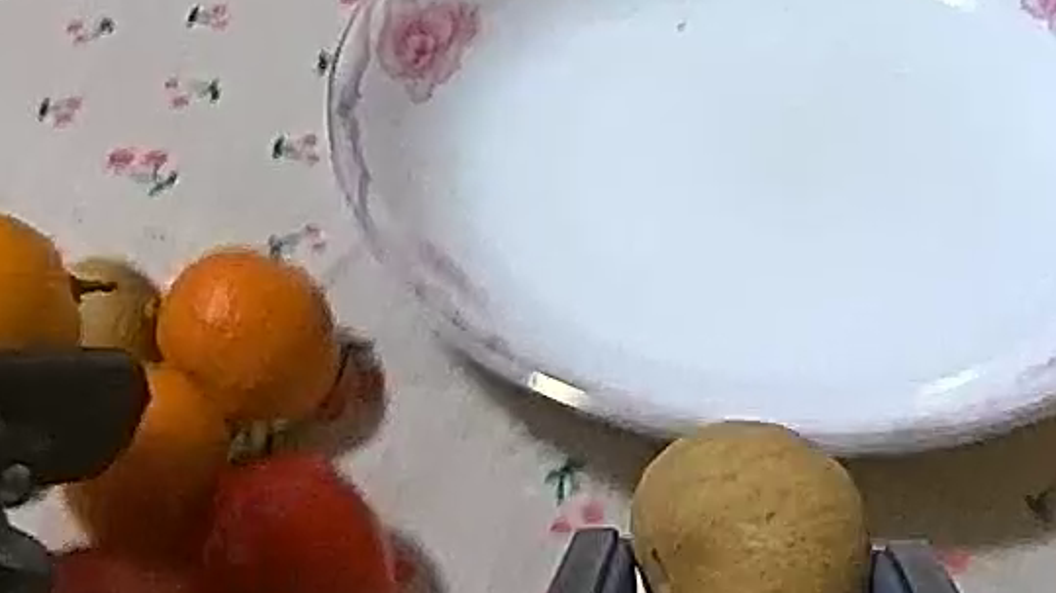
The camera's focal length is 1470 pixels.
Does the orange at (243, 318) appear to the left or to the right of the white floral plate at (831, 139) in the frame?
left

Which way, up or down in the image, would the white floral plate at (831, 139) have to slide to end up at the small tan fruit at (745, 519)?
down

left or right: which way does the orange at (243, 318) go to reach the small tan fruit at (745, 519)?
right

